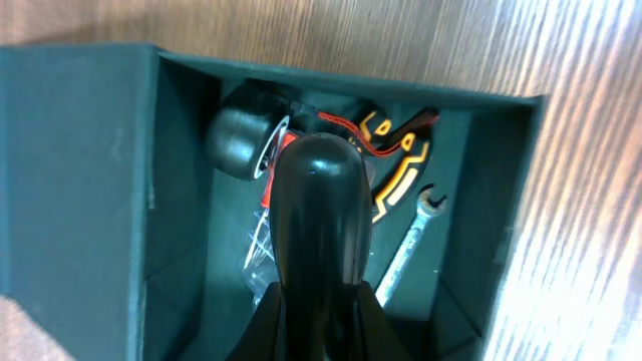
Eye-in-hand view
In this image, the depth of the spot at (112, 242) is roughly 17.5 cm.
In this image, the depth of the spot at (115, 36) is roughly 23.0 cm.
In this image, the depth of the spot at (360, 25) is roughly 21.6 cm.
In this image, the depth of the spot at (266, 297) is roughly 8.0 cm.
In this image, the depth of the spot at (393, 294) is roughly 24.3 cm.
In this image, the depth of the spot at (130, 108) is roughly 15.5 cm.
